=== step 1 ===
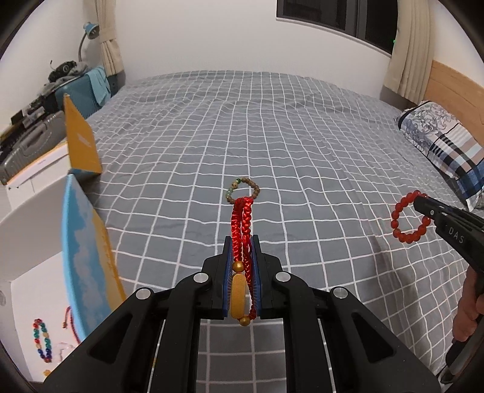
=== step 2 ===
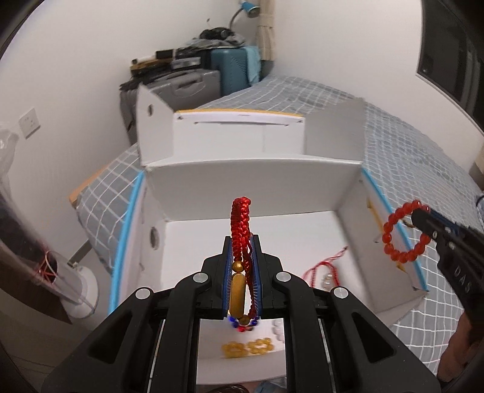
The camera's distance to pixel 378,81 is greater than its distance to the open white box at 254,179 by 48.0 cm.
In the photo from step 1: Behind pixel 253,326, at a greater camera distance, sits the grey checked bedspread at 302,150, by 26.6 cm.
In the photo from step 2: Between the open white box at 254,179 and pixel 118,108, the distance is 81.5 cm.
